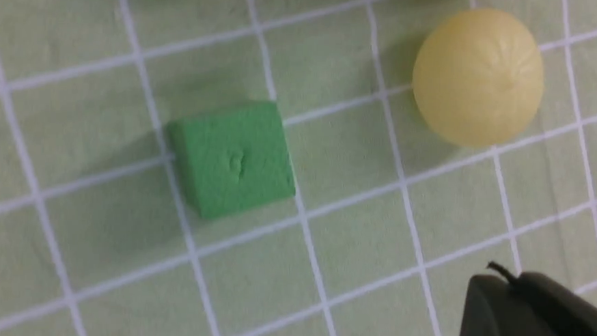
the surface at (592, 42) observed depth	29.4 centimeters
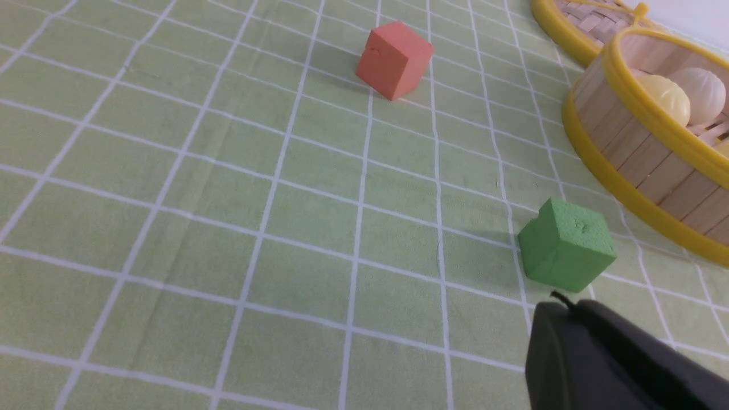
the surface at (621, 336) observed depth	9.8 centimeters
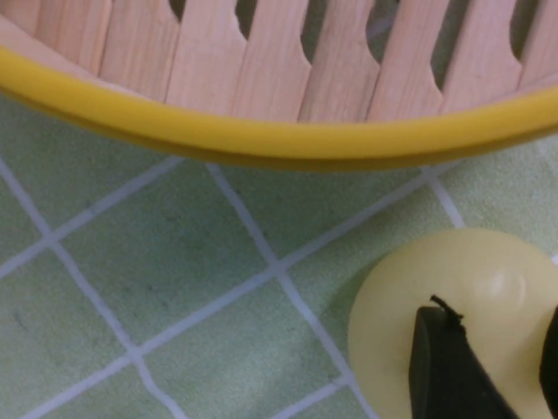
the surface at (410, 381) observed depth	11.7 centimeters
